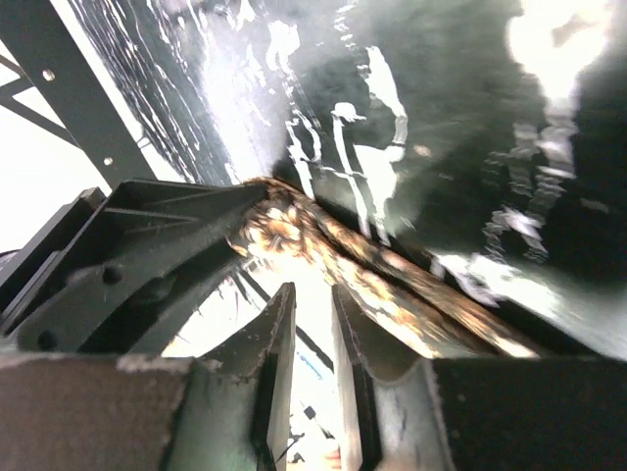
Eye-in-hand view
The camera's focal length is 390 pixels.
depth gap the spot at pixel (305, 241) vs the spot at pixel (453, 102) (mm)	100
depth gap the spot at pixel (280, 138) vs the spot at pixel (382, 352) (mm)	77
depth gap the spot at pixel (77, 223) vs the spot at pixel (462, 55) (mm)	119
